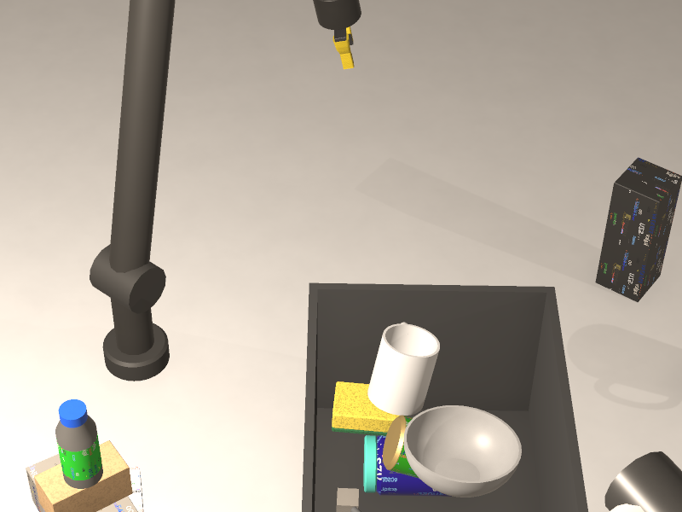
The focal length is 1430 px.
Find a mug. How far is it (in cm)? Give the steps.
Location: (403, 369)
Endpoints: (390, 413), (415, 326)
Apparent span = sqrt((415 - 390)^2 + (413 - 326)^2) = 91 px
Real span ≈ 10.8 cm
Depth = focal length * real span / apparent span = 1430 * 10.8 / 91 = 169.7 cm
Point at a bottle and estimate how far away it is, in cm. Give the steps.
Location: (78, 445)
Endpoints: (58, 447), (98, 440)
Apparent span = sqrt((98 - 58)^2 + (447 - 440)^2) = 41 px
Real span ≈ 4.3 cm
Depth = focal length * real span / apparent span = 1430 * 4.3 / 41 = 150.0 cm
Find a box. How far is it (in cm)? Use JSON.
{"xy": [89, 497], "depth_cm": 162.0}
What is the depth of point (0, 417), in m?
1.865
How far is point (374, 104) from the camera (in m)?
2.382
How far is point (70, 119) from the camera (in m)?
2.341
